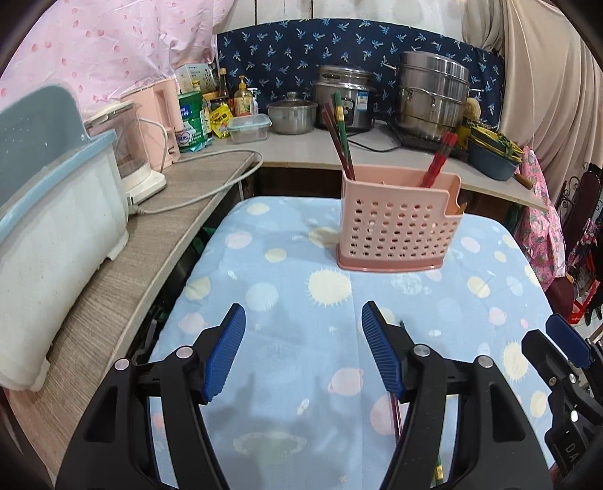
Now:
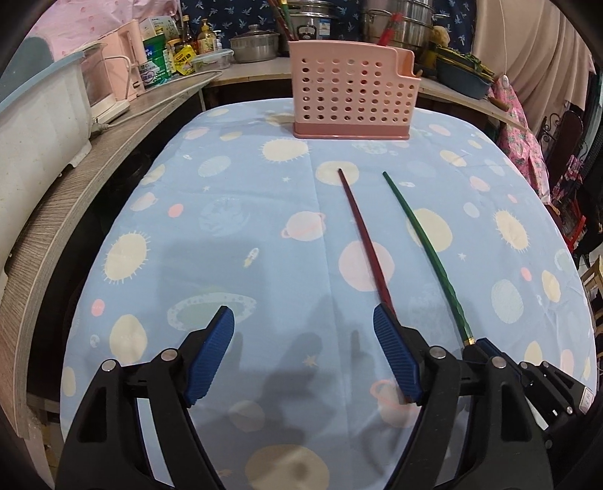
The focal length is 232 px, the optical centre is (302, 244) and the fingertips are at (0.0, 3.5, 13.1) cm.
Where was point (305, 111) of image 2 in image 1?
[352, 248]
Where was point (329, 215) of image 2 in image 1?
[366, 370]
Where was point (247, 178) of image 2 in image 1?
[296, 322]
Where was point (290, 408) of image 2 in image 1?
out of view
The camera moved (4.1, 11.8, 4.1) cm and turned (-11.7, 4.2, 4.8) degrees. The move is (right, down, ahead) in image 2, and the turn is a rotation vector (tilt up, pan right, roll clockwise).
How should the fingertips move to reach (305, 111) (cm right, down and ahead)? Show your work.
Match in image 1: (352, 248)
Lens distortion: too large to triangulate
Depth by eye ≈ 28.5 cm
Right of the camera ≈ 0.4 cm
Down from the camera ≈ -18.4 cm
Offset = (right, down, depth) - fingertips = (0.4, -18.4, 28.5) - (0.0, 3.5, 13.1) = (0.4, -21.9, 15.4) cm
Between the fingers? no
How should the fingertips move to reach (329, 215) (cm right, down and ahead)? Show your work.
Match in image 1: (366, 370)
Lens distortion: too large to triangulate
Depth by eye ≈ 21.9 cm
Right of the camera = (x - centre x) × depth / focal length = (329 - 302) × 21.9 / 232 = 2.5 cm
Down from the camera = (y - centre y) × depth / focal length = (215 - 244) × 21.9 / 232 = -2.7 cm
Offset = (right, down, depth) - fingertips = (2.5, -2.7, 21.9) - (0.0, 3.5, 13.1) = (2.5, -6.2, 8.8) cm
Between the fingers? no
